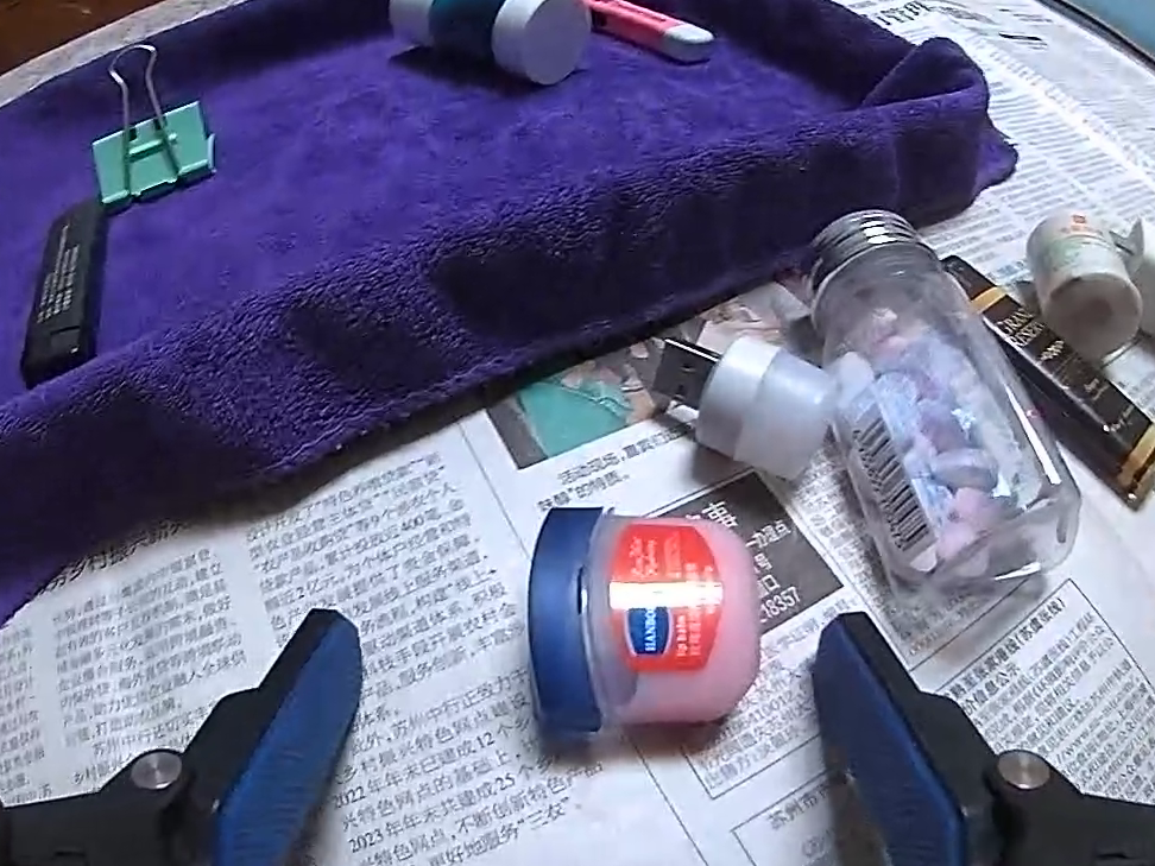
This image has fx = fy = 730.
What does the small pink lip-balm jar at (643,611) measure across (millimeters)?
34 mm.
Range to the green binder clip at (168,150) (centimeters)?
20.0 cm.
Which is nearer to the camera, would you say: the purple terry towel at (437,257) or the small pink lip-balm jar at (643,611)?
The small pink lip-balm jar.
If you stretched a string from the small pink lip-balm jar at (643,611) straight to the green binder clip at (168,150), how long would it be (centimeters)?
21.2 cm.
